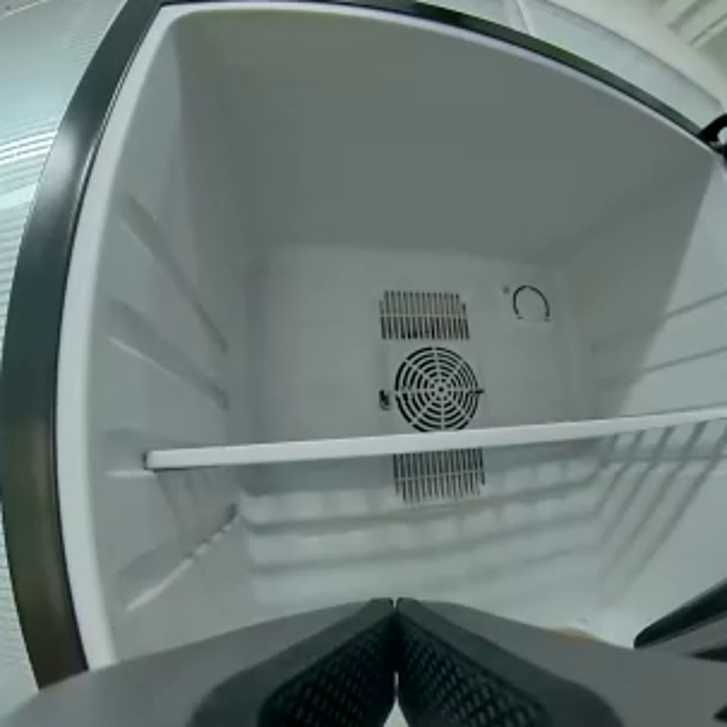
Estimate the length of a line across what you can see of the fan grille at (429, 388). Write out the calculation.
True span ~ 8.2 cm
Endpoints: (394, 388), (481, 388)
Span in the image = 481 - 394 = 87 px
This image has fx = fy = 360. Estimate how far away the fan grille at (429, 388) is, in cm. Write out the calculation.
Distance from the camera = focal length * true span / span in the image = 360 * 8.2 / 87 = 33.9 cm
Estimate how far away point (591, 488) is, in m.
0.354
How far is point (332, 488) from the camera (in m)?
0.297
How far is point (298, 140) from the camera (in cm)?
18.9
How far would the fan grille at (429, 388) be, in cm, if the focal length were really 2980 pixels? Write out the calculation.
Distance from the camera = focal length * true span / span in the image = 2980 * 8.2 / 87 = 280.9 cm
